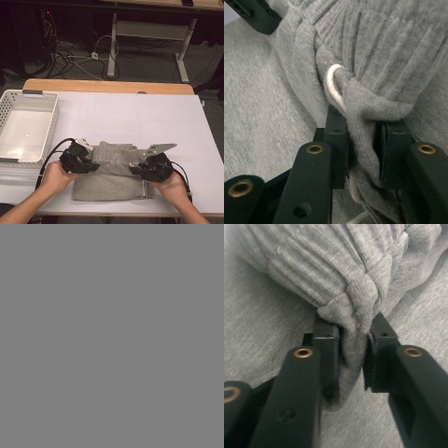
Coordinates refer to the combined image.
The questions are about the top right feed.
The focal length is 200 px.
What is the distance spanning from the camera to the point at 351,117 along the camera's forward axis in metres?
0.08

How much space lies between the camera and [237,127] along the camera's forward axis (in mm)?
157

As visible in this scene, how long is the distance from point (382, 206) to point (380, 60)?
6.3 cm

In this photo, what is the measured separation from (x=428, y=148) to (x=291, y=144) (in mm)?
84

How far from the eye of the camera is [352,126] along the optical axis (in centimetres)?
8.3

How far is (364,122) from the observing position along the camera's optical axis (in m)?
0.08

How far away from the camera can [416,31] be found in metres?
0.06

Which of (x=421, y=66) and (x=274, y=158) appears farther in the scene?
(x=274, y=158)

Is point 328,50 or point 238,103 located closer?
point 328,50

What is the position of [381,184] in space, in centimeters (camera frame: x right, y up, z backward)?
(1.9, -3.0, -8.4)

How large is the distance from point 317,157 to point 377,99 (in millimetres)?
32

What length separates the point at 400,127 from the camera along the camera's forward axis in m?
0.08

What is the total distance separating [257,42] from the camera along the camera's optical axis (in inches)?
7.64

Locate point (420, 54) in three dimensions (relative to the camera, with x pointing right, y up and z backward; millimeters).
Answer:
(28, 19, -65)

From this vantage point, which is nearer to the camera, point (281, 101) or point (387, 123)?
point (387, 123)

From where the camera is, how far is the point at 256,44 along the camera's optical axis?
19.3 centimetres

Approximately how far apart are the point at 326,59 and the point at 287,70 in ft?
0.14

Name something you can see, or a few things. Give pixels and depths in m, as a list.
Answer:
- drawstring (334, 88): 0.091 m
